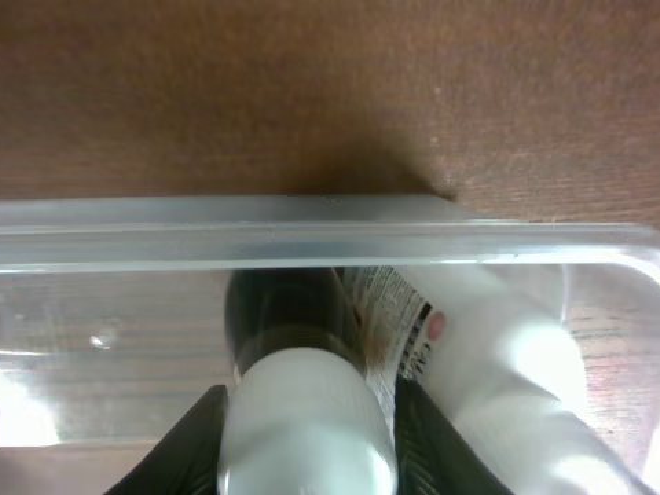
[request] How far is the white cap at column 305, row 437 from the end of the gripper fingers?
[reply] About 2.6 cm
